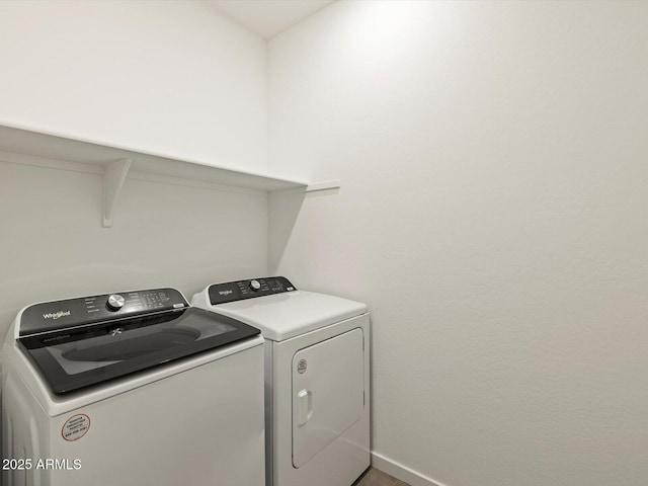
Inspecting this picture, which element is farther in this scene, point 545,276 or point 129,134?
point 129,134

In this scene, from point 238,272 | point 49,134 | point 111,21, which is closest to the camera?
point 49,134

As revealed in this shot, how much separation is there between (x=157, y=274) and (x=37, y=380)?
937mm

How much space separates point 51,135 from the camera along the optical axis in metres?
1.02

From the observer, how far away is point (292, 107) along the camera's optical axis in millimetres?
2139

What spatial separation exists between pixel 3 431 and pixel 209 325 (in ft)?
2.57

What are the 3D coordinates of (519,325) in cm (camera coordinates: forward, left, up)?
(130, -82, -35)

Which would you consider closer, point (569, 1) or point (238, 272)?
point (569, 1)

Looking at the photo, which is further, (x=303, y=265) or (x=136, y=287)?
(x=303, y=265)

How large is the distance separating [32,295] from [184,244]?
2.24 ft

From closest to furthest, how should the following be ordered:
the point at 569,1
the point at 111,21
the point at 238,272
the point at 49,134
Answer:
the point at 49,134, the point at 569,1, the point at 111,21, the point at 238,272

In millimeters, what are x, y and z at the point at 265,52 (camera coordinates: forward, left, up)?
(2307, 432, 1416)

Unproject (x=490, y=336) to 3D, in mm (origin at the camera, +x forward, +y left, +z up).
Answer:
(1372, -735, -413)

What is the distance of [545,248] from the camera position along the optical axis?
125cm

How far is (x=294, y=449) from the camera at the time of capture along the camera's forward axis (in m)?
1.27

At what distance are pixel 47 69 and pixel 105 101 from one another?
0.74 feet

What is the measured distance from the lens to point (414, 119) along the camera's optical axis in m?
1.58

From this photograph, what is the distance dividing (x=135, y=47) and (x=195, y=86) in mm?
343

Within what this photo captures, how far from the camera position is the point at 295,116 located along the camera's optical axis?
2.12 meters

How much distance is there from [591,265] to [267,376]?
1310 mm

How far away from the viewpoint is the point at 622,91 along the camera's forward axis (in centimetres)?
110

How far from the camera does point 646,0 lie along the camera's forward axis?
106 centimetres

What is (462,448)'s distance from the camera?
1.45m
